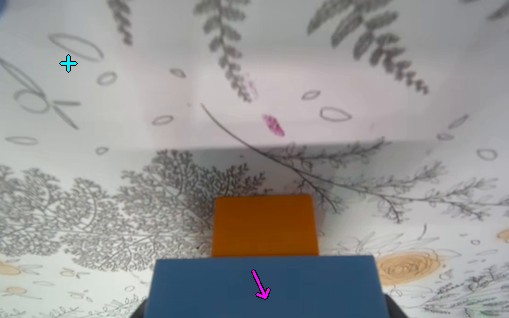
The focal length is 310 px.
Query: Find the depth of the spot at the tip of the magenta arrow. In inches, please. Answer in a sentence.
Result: The camera is 3.3 inches from the spot at the tip of the magenta arrow.
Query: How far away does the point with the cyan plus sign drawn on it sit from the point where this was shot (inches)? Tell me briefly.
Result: Approximately 2.6 inches.
